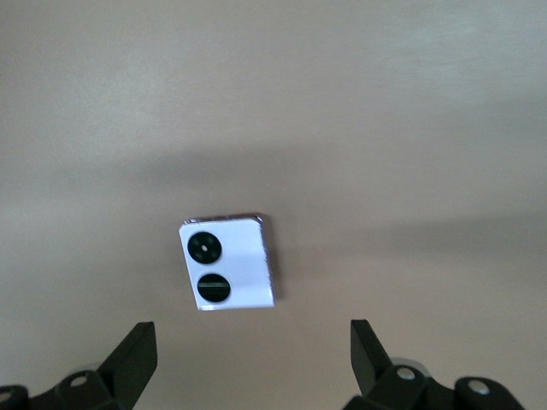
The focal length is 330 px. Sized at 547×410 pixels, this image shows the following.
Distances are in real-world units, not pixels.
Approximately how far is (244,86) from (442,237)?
0.654 feet

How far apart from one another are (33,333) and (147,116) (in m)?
0.284

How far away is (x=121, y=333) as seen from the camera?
34.8 centimetres

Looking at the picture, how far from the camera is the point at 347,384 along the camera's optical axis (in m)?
0.323

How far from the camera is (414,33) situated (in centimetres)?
23.0

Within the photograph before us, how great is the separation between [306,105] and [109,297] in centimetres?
27.1

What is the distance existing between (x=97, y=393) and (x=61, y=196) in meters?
0.269

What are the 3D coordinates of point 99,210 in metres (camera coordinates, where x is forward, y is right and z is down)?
(0.309, -0.166, 0.004)

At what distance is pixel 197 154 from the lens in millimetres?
280

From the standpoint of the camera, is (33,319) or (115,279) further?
(33,319)

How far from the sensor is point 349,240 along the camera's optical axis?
0.921ft

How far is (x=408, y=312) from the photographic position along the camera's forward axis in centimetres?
29.1

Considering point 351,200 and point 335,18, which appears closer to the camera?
point 335,18

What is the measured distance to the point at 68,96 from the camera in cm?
28.2

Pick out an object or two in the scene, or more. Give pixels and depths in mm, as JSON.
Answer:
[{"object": "phone", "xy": [226, 260], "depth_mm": 287}]

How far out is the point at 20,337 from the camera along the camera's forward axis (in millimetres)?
369

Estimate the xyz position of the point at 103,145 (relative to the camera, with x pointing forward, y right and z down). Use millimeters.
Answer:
(290, -152, -54)
